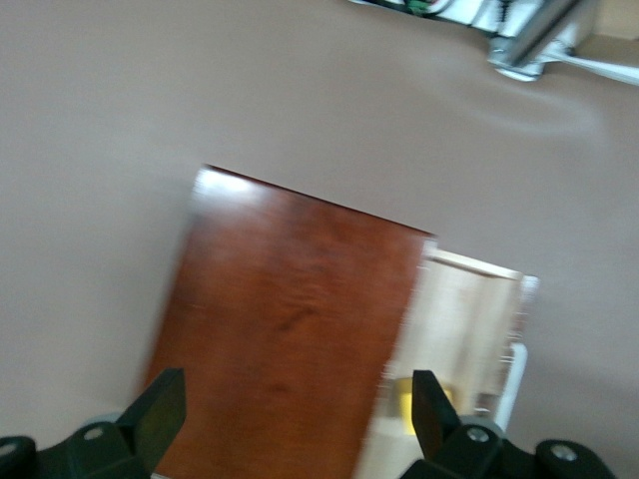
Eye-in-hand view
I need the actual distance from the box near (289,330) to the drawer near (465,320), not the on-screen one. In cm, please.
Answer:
24.3 centimeters
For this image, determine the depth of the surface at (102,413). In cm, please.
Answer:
63.5 centimeters
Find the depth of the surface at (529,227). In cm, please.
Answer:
60.7 centimeters
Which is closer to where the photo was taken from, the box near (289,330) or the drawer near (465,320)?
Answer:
the box
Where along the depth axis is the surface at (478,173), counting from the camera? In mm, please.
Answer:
611 millimeters
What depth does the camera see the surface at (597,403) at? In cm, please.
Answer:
59.7 centimeters
